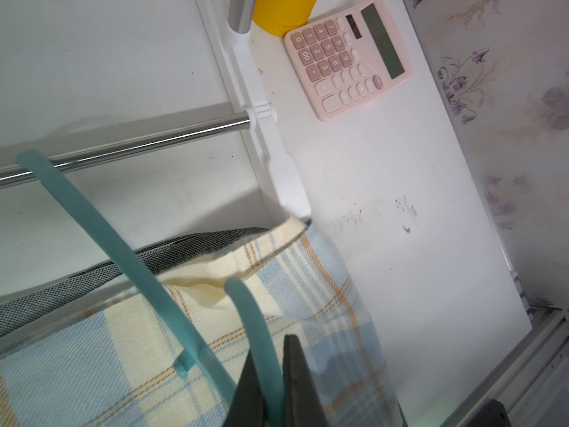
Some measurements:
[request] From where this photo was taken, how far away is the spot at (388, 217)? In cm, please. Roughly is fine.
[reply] Approx. 34cm.
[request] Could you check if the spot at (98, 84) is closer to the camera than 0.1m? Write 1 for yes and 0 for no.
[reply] 0
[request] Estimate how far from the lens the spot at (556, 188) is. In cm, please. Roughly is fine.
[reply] Approx. 40cm.
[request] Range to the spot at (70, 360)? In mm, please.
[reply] Approx. 176mm.
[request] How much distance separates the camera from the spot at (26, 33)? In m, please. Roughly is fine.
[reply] Approx. 0.22m.
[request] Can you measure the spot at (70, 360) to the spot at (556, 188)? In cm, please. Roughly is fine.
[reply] Approx. 66cm.
